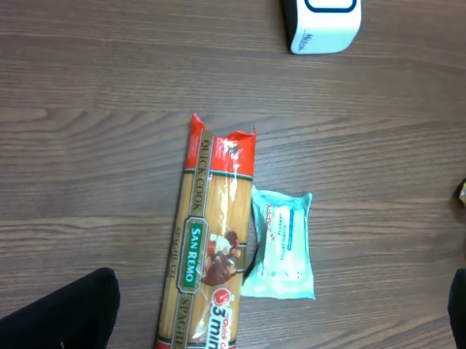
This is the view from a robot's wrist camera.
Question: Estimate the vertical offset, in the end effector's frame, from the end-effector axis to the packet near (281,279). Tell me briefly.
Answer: Shift 19 cm down.

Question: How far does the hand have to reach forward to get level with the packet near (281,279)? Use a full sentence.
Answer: Along the gripper's pointing direction, the packet near (281,279) lies ahead of the fingertips by 20 cm.

